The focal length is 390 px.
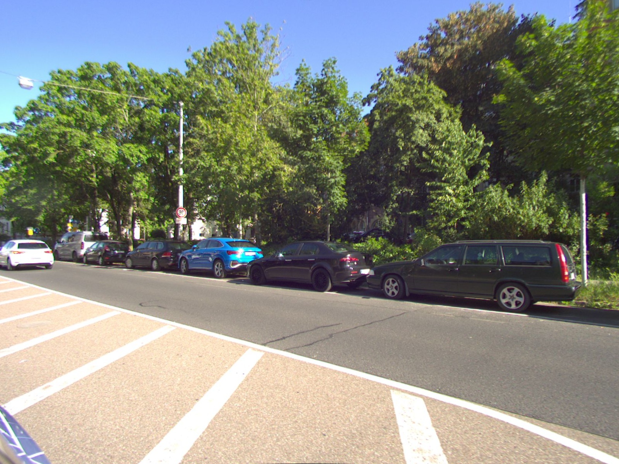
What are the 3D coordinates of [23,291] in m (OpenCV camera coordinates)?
(-9.03, 1.82, 12.20)

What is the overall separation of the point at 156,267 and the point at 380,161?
40.2ft

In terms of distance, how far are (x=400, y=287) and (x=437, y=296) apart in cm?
88

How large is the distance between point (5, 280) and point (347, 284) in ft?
48.0

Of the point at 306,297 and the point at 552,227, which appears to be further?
the point at 552,227

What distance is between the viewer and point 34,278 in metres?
16.6

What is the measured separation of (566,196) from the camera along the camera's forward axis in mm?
14516

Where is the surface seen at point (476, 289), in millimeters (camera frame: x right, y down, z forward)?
(3559, 1175, 8216)

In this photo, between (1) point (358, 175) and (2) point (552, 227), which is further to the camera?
(1) point (358, 175)

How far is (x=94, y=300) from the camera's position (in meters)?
10.3

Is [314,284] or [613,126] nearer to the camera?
[613,126]

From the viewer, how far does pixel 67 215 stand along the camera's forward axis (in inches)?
1990

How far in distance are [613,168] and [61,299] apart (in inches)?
560

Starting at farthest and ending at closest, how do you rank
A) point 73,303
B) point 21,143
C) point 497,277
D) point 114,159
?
point 21,143 > point 114,159 > point 73,303 > point 497,277

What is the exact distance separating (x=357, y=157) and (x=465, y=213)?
4488 mm

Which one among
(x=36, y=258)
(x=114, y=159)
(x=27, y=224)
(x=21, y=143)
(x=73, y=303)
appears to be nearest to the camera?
(x=73, y=303)

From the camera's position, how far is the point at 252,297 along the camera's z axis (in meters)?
11.1

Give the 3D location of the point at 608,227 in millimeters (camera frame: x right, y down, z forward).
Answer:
(9530, -144, 12289)

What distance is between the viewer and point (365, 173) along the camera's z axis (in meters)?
22.0

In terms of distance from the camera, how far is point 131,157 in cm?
2232

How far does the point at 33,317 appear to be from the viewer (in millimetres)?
7836

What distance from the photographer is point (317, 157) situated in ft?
44.0

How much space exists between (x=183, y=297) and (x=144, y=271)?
910cm
